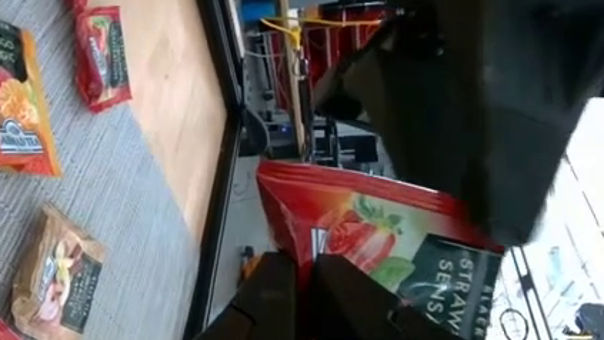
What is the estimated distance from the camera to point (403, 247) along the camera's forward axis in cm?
11.5

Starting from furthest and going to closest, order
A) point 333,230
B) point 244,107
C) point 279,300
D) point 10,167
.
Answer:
point 244,107
point 10,167
point 333,230
point 279,300

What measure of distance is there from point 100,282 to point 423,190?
0.241m

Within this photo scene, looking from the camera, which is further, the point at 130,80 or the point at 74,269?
the point at 130,80

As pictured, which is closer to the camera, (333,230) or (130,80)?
(333,230)

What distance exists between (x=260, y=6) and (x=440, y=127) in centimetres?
364.8

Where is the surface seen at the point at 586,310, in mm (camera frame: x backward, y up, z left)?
(-3691, -1074, -2144)

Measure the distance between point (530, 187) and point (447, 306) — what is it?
35 mm

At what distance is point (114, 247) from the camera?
0.306m

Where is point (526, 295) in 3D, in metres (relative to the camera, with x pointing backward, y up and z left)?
(-4.150, -1.083, -1.916)

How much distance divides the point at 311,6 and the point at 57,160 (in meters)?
2.210

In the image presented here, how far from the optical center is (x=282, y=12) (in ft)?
7.090

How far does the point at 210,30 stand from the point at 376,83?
0.431 metres

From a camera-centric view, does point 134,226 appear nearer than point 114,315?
No

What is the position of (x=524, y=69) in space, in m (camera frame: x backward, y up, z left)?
(-0.120, 0.025, -0.054)

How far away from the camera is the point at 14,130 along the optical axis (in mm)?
200

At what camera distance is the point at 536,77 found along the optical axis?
12.0cm

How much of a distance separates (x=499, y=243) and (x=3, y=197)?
0.675 ft

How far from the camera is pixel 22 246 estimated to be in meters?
0.213

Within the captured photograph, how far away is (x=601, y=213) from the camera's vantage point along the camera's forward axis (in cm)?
379.5

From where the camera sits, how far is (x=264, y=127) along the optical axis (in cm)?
66.7

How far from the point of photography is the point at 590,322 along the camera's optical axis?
3650mm

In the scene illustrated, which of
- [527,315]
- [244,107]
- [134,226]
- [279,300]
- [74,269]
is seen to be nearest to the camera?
[279,300]
